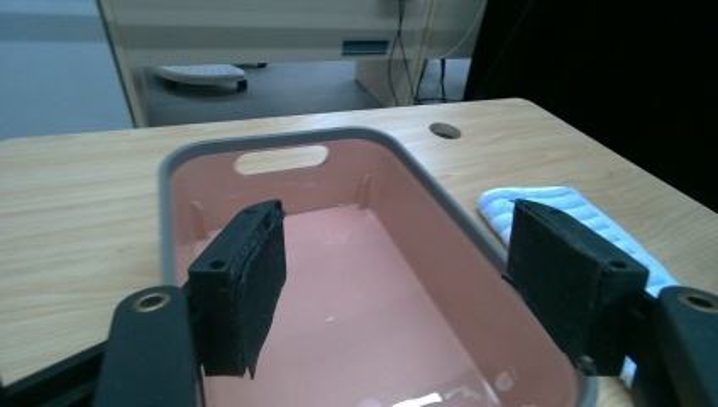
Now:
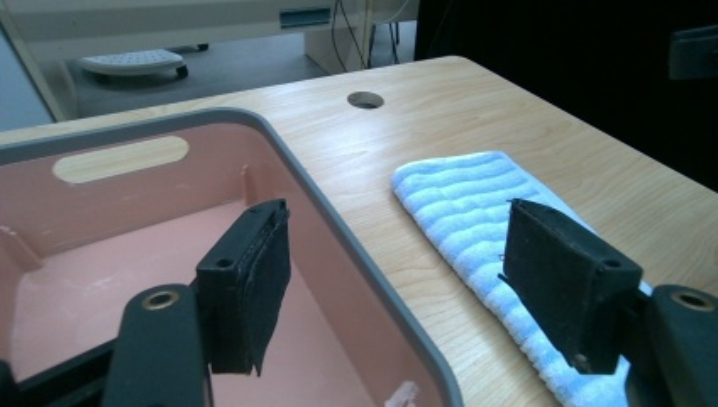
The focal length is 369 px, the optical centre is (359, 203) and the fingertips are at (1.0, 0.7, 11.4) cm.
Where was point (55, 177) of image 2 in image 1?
[235, 167]
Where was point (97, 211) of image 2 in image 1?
[253, 198]
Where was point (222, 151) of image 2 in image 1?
[352, 162]
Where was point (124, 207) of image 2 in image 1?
[271, 198]
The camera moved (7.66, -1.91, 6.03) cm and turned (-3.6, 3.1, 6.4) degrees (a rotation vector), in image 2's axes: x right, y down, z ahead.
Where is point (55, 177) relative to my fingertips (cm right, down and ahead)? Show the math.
Same point in image 1: (235, 167)
Lens distortion: small
Corrected for the turn = (235, 167) rotated by (3.6, -3.1, -6.4) degrees = (207, 158)
Disparity in x = 207 - 55 = 152 px
Pixels from centre = 207 - 359 = -152 px
Depth = (focal length · move right - pixels from centre · move ahead) / disparity = (369 · 7.66 - (-152) · 6.03) / 152 = (2826.54 - (-916.56)) / 152 = 3743.1 / 152 = 24.6 cm
Right of the camera ≈ -20.5 cm
Down from the camera ≈ -1.8 cm
From the fingertips = (right, down, depth) - fingertips = (-20.5, -1.8, 24.6) - (1.0, 0.7, 11.4) = (-21.5, -2.5, 13.2) cm
Is that point where the fingertips would close? no
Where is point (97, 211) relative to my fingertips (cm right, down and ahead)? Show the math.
Same point in image 1: (253, 198)
Lens distortion: small
Corrected for the turn = (253, 198) rotated by (3.6, -3.1, -6.4) degrees = (230, 188)
Disparity in x = 230 - 97 = 133 px
Pixels from centre = 230 - 359 = -129 px
Depth = (focal length · move right - pixels from centre · move ahead) / disparity = (369 · 7.66 - (-129) · 6.03) / 133 = (2826.54 - (-777.87)) / 133 = 3604.41 / 133 = 27.1 cm
Right of the camera ≈ -19.5 cm
Down from the camera ≈ 0.5 cm
From the fingertips = (right, down, depth) - fingertips = (-19.5, 0.5, 27.1) - (1.0, 0.7, 11.4) = (-20.5, -0.2, 15.7) cm
Is that point where the fingertips would close? no
